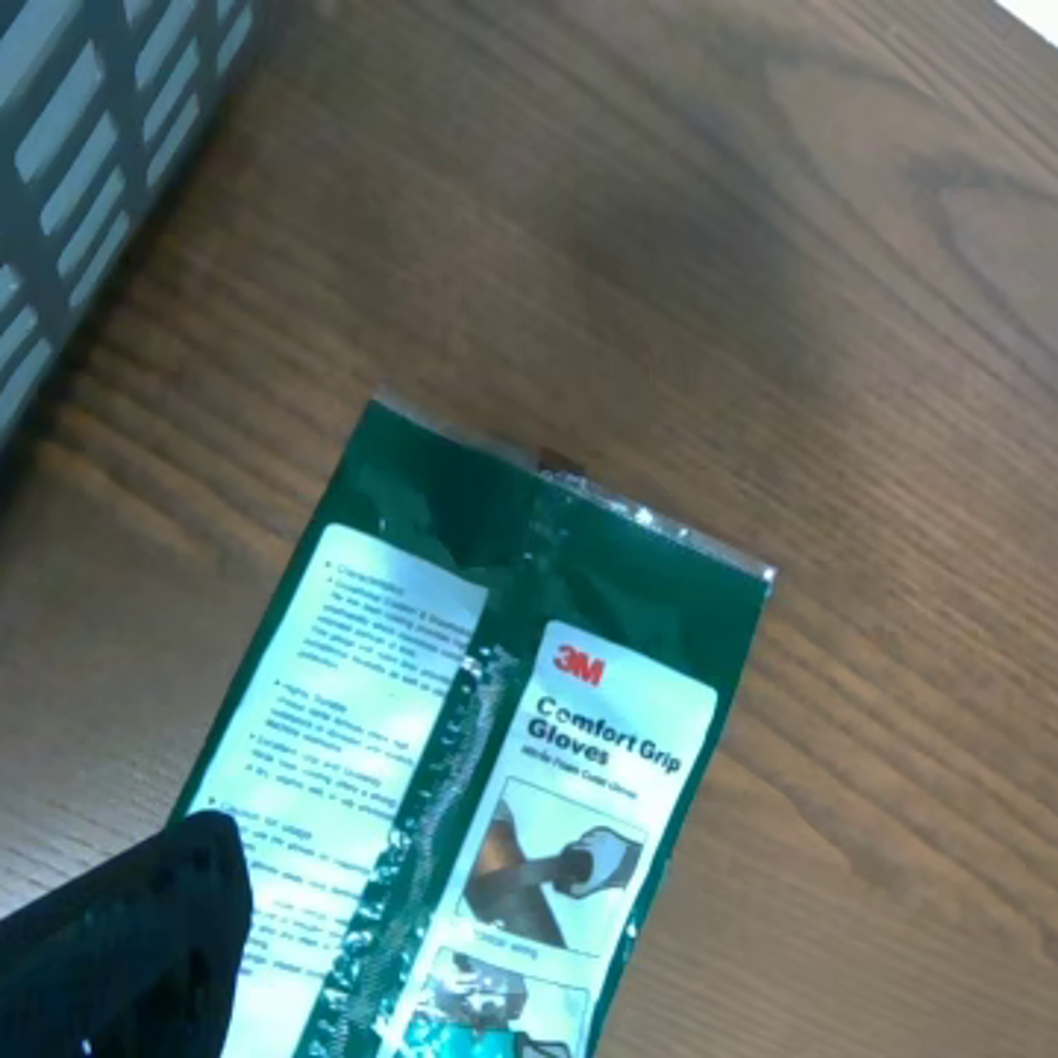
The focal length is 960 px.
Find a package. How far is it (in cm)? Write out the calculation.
Location: (462, 739)
Endpoints: (227, 693), (663, 869)
Apparent size = sqrt((663 - 227)^2 + (869 - 693)^2) = 470 px
Real size: about 13.5 cm
Depth = focal length * real size / apparent size = 960 * 13.5 / 470 = 27.6 cm
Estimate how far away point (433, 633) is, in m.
0.271
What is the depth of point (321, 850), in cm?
25.1
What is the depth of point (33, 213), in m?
0.170
